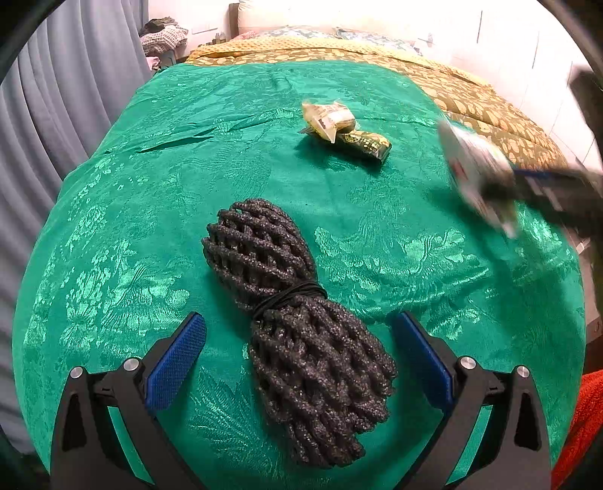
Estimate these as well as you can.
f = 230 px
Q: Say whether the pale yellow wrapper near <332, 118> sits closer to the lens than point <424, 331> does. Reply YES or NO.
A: NO
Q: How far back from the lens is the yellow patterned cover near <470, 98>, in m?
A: 0.459 meters
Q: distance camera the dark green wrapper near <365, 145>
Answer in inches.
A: 7.0 inches
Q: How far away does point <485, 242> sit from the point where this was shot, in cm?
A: 14.1 centimeters
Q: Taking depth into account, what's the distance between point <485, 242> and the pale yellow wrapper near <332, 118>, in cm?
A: 16.1 centimeters
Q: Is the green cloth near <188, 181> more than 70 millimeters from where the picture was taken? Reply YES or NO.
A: YES
